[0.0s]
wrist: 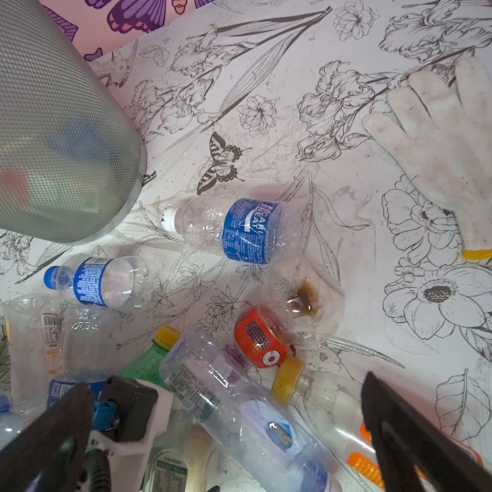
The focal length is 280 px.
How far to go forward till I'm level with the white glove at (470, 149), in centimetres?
24.1 centimeters
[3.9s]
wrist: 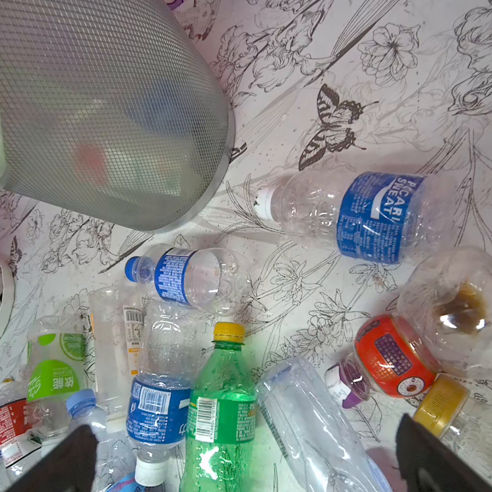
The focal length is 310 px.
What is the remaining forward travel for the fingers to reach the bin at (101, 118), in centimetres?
19.8 centimeters
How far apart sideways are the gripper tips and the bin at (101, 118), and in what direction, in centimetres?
left: 11.4 centimeters
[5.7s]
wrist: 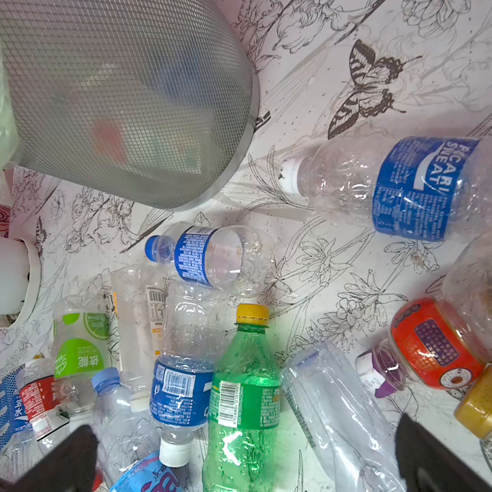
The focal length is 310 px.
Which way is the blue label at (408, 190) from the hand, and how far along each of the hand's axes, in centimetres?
right: 10.4 centimeters, then up: 4.1 centimeters, then forward: 13.8 centimeters
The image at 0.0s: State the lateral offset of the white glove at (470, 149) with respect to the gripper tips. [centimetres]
right: 25.4 centimeters
